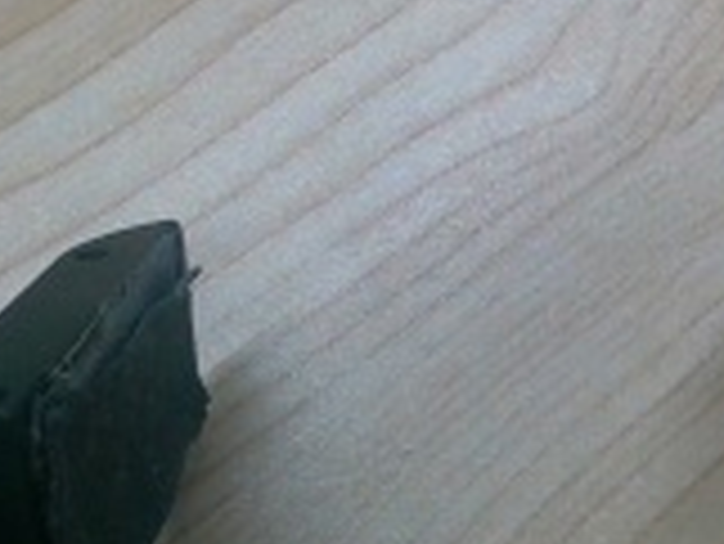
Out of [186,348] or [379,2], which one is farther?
[379,2]

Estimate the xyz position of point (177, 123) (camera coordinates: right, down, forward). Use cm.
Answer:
(-2.3, -1.8, 12.5)

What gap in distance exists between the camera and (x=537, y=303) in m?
0.110

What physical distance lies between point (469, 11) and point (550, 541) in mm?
71

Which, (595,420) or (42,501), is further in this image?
(595,420)

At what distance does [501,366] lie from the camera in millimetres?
107

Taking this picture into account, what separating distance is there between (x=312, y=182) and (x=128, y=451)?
49 millimetres

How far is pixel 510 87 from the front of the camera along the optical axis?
12.5 centimetres

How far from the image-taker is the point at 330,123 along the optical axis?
0.407 ft

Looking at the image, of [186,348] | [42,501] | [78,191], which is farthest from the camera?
[78,191]

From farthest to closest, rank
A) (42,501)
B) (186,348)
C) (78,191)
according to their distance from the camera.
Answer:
(78,191)
(186,348)
(42,501)

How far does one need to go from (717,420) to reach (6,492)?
0.233 ft

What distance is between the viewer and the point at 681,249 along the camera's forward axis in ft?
0.367

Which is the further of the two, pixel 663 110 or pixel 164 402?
pixel 663 110

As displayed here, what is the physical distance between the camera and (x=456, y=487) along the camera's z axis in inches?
3.97

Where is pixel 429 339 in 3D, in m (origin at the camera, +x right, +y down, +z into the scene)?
(0.008, 0.008, 0.109)

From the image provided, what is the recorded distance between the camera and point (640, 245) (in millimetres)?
113

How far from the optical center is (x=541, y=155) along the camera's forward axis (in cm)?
12.0

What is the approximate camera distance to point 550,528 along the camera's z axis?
0.322ft

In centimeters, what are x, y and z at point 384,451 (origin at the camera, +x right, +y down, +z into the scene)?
(0.3, 1.9, 10.3)

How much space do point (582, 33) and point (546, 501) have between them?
6.3cm

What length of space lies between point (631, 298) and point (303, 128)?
0.046m

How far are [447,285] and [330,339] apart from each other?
0.015 m
